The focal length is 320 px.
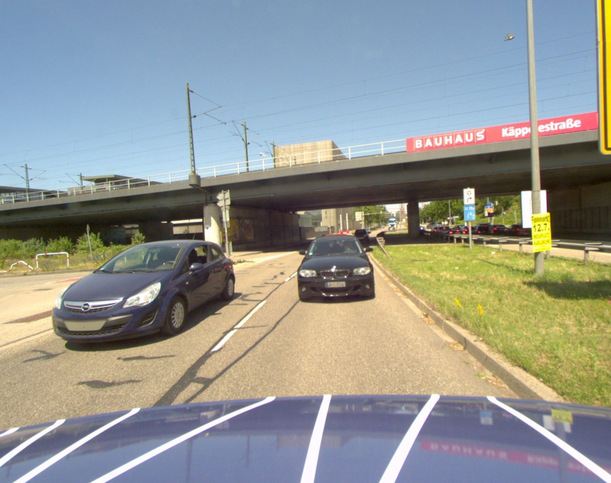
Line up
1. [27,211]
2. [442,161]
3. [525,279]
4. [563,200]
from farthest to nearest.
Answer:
[27,211] → [563,200] → [442,161] → [525,279]

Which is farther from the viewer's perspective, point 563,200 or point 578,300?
point 563,200

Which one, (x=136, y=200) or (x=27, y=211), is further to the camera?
(x=27, y=211)

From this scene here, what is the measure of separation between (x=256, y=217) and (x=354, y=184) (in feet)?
54.6

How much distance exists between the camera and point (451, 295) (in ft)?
21.8

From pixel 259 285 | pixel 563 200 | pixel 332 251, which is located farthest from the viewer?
pixel 563 200

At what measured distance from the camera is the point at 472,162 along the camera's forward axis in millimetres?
21956

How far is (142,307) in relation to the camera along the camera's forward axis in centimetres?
487

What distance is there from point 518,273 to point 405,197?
2955 cm

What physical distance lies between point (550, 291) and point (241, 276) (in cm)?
1016

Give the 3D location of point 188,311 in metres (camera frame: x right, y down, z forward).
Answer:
(-1.96, 1.18, 5.60)

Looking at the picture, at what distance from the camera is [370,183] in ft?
82.1

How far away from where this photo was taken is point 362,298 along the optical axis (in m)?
6.70

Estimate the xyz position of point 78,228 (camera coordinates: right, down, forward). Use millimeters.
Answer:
(-42506, -2497, 63640)

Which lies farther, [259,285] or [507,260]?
[507,260]

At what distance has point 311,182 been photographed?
27048 millimetres

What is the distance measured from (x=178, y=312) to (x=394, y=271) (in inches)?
276

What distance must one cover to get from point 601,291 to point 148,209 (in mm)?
37912

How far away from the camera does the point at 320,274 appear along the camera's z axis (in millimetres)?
6869

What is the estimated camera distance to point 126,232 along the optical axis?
74337 millimetres

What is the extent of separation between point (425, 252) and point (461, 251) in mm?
1926

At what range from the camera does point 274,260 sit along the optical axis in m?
20.7

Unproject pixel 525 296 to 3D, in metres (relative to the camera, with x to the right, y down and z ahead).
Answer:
(4.50, 1.12, 6.21)
